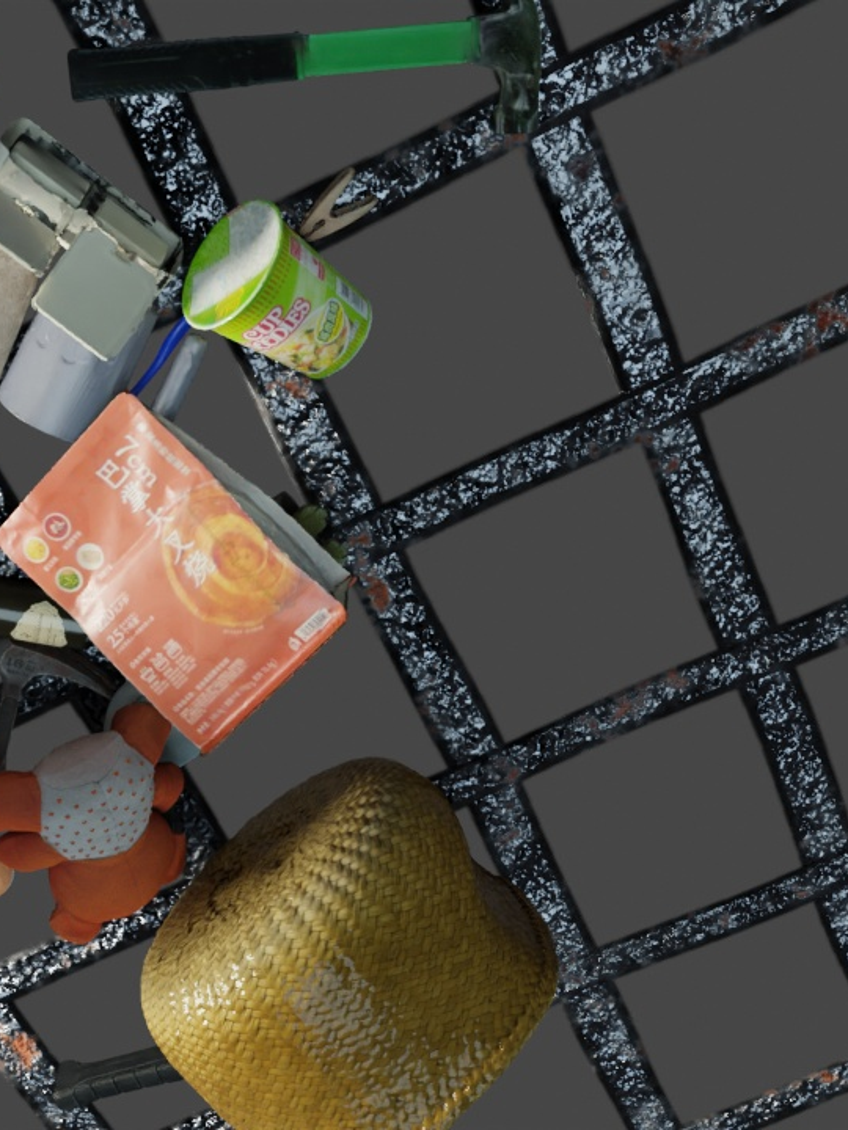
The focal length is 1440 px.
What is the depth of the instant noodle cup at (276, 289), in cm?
100.6
